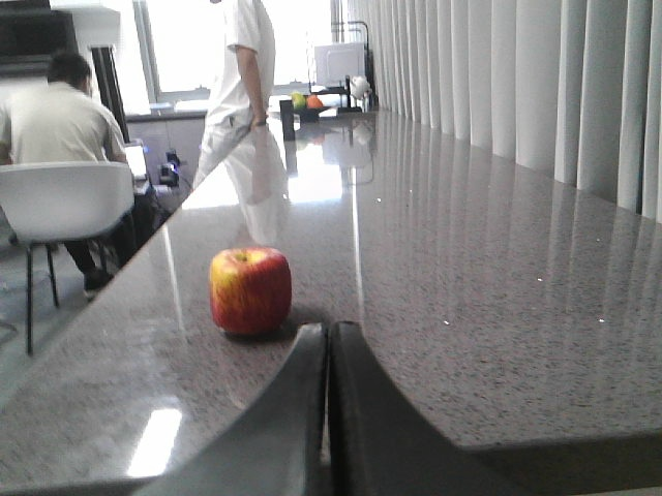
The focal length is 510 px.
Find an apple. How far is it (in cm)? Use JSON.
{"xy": [249, 291], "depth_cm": 40.2}
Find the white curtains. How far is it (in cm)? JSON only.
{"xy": [579, 84], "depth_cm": 83.1}
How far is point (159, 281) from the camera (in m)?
0.571
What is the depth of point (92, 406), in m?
0.352
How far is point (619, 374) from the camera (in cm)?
34.7
